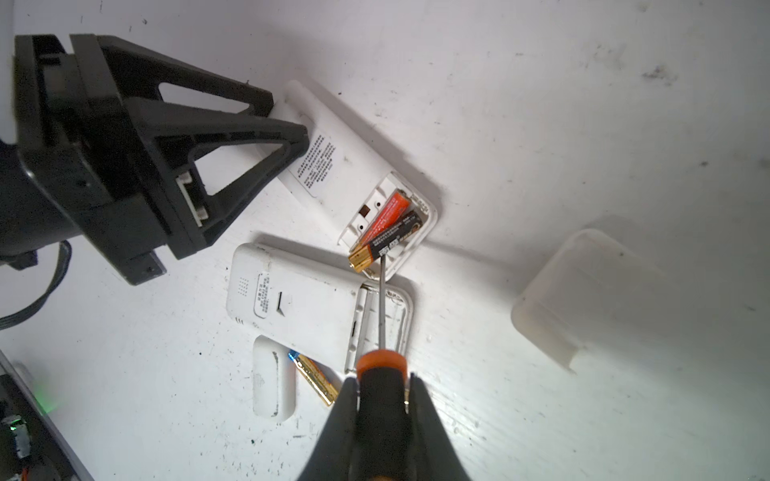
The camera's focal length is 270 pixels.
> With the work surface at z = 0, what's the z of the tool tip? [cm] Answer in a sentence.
The fingertips are 6.5 centimetres off the work surface.
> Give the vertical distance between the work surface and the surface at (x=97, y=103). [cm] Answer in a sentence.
The surface at (x=97, y=103) is 10.1 centimetres above the work surface.
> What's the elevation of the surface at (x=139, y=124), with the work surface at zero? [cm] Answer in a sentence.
Measured up from the work surface, the surface at (x=139, y=124) is at 9.6 centimetres.
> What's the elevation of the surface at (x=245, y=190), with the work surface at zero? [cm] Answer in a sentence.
The surface at (x=245, y=190) is 4.4 centimetres above the work surface.
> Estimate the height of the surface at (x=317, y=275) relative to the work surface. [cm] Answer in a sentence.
The surface at (x=317, y=275) is 1.5 centimetres above the work surface.
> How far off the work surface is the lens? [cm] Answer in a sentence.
The lens's height over the work surface is 15.2 centimetres.
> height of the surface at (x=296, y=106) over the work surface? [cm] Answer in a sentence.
The surface at (x=296, y=106) is 1.7 centimetres above the work surface.
